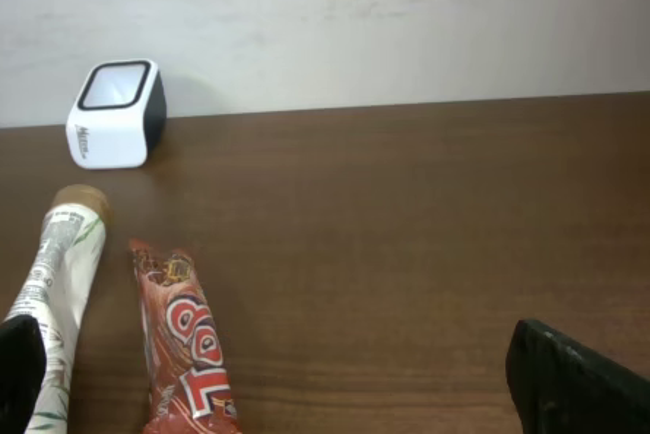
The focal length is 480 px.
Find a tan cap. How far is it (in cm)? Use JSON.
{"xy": [78, 193], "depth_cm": 38.8}
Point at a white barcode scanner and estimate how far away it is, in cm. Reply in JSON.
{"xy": [117, 119], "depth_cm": 51.2}
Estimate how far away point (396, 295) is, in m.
0.326
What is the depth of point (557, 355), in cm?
7.9
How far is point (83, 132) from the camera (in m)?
0.516
